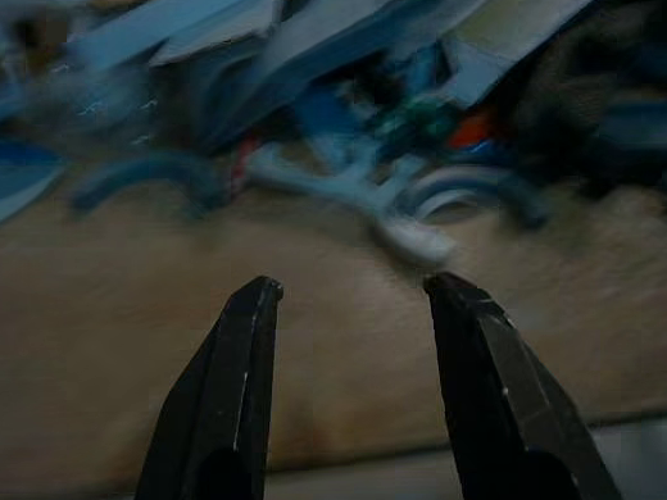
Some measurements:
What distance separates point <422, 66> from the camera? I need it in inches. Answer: 9.7
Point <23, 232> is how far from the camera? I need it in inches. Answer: 8.3
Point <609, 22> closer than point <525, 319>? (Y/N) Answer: N
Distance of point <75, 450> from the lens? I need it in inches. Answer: 5.8
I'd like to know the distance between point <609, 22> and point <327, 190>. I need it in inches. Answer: 5.9
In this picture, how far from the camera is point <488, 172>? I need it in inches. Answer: 8.9
